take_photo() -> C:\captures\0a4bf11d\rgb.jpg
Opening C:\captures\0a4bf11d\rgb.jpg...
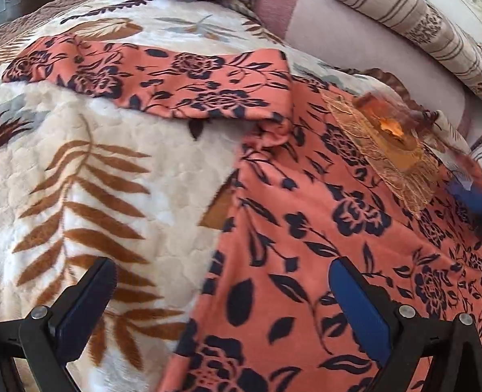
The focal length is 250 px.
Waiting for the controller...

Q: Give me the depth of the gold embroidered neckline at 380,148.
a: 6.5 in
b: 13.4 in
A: b
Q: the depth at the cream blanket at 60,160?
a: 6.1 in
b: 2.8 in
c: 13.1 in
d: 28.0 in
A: a
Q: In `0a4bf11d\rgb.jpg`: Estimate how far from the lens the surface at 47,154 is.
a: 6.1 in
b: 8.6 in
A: a
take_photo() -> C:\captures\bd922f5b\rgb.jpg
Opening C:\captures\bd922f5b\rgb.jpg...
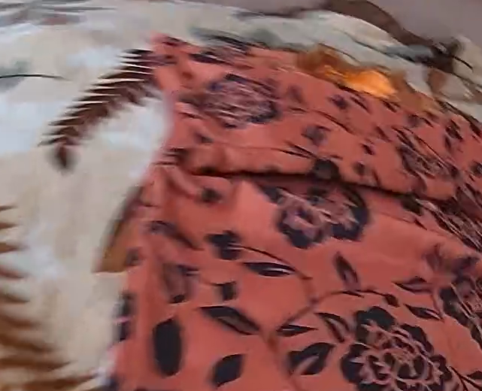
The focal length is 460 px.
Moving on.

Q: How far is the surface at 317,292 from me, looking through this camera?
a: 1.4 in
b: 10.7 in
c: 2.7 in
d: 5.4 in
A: b
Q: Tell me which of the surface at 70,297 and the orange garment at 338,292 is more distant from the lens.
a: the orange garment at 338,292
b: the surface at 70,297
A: a
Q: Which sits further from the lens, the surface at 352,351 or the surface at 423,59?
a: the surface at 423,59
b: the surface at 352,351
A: a
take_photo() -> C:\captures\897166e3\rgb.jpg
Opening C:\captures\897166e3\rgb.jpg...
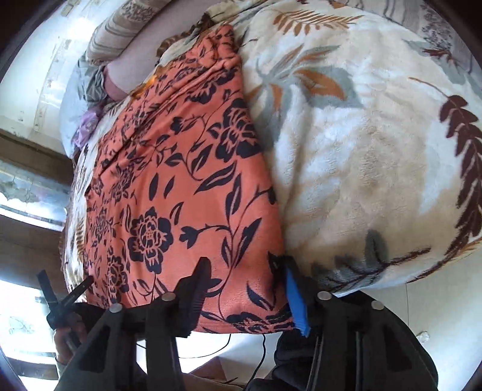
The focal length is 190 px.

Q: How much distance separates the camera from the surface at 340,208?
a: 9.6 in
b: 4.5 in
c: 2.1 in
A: b
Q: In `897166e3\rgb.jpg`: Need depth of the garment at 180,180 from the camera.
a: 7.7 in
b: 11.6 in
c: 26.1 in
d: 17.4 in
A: a
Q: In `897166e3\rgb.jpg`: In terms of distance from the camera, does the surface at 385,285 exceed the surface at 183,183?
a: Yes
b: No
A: b
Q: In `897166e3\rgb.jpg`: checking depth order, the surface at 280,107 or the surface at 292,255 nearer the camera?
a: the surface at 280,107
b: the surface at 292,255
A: b
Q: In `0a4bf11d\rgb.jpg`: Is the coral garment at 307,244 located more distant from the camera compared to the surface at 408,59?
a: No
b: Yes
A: a
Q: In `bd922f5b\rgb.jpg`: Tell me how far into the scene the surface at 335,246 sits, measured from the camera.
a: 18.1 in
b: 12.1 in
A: b
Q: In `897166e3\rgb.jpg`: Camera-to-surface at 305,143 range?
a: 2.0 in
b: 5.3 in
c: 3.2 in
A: b
